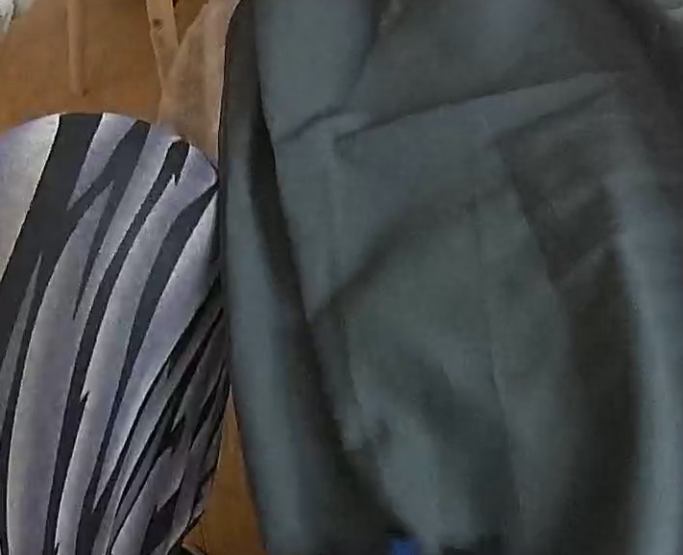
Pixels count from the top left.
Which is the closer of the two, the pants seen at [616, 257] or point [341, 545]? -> point [341, 545]
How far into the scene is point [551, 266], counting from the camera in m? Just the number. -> 0.144
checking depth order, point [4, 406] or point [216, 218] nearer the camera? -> point [4, 406]
